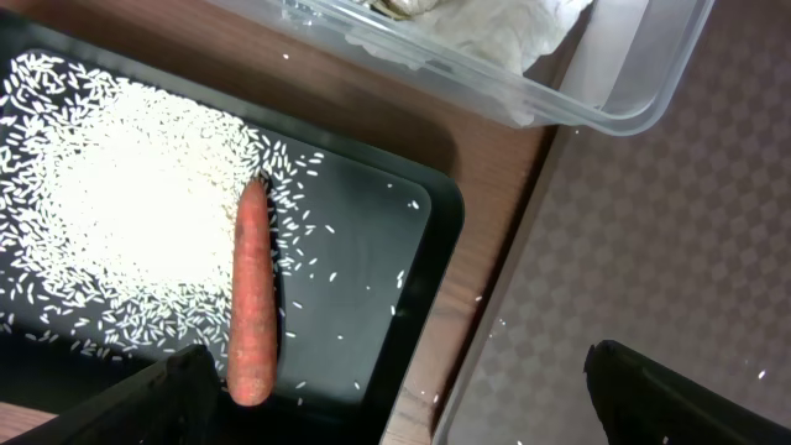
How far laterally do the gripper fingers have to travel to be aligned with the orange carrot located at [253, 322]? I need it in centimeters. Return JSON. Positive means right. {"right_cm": -8.2}
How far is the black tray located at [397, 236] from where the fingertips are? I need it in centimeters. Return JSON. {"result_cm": 16.2}
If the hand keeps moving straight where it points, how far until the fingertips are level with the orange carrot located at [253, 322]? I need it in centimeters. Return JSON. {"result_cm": 10.9}
